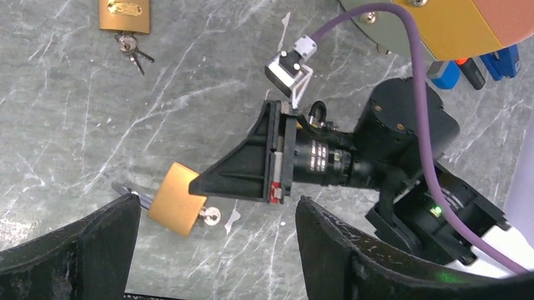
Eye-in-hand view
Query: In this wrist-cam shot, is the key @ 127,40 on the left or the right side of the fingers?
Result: left
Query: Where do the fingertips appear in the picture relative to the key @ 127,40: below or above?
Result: below
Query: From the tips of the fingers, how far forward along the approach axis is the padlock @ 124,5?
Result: 30.1 cm
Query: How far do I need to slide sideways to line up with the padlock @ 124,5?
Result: left by 12.1 cm
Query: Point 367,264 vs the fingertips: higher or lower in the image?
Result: lower
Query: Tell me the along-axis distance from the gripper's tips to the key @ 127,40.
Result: 28.0 cm
